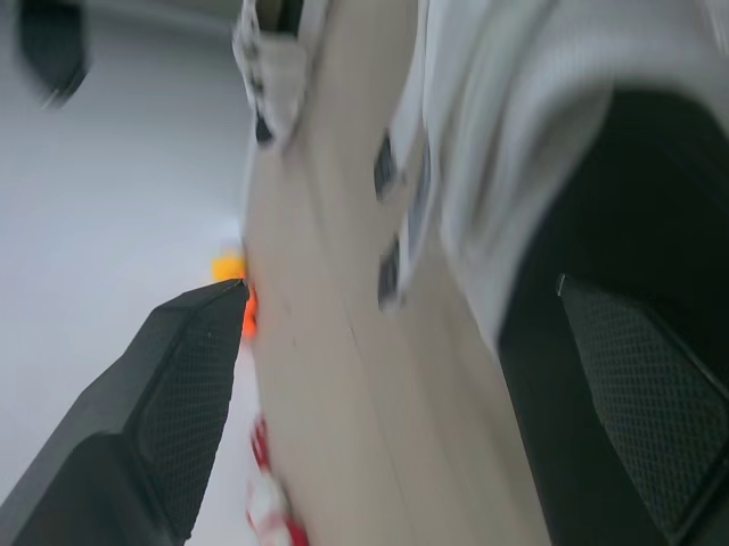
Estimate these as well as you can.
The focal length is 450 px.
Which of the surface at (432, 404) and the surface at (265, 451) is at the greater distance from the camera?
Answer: surface at (265, 451)
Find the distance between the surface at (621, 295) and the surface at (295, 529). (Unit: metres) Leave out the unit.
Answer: 0.582
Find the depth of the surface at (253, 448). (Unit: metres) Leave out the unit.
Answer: 0.661
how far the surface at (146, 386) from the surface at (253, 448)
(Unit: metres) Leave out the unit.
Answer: 0.665
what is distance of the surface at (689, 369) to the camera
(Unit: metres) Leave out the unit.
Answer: 0.064
